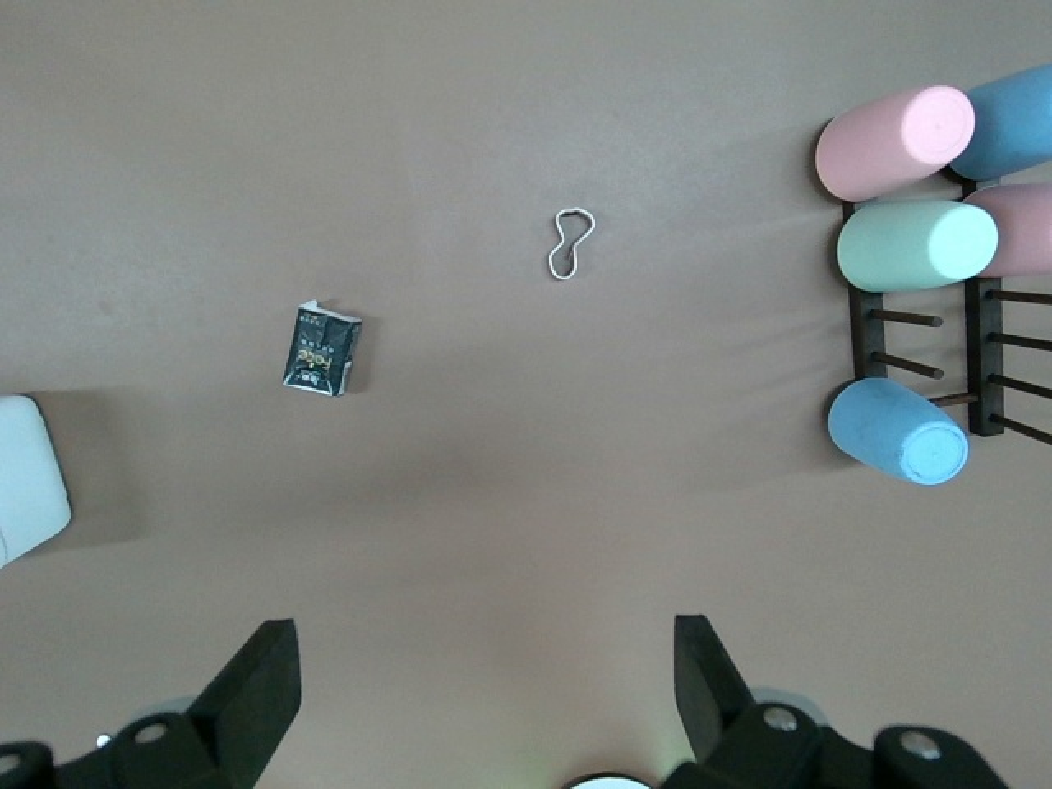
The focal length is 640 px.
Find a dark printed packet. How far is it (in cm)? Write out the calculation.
Pixel: (319, 362)
Endpoints: (312, 390), (331, 312)
Apparent size = sqrt((331 - 312)^2 + (390 - 312)^2) = 80 px
Actual size: about 7.5 cm
Distance = focal length * actual size / apparent size = 640 * 7.5 / 80 = 60.0 cm
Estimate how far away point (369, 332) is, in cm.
59.7
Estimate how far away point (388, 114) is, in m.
0.555
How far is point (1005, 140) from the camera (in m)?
0.490
